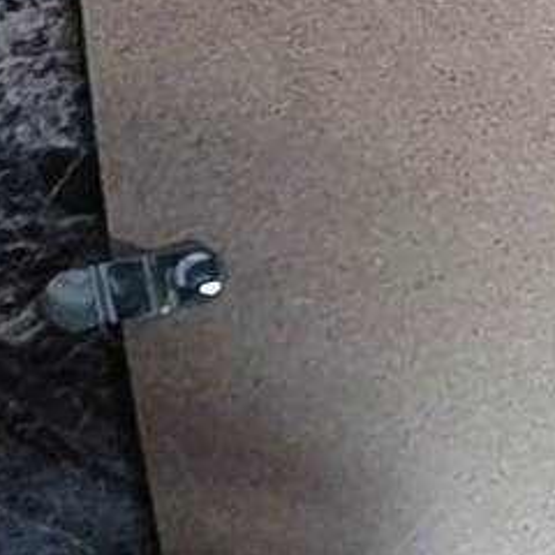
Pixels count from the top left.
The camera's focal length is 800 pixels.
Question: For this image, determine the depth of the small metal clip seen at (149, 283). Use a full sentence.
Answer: The estimated depth of the small metal clip seen at (149, 283) from the camera is 0.100 m.

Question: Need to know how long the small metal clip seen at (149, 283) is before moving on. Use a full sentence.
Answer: The longest side of the small metal clip seen at (149, 283) is approximately 0.024 m.

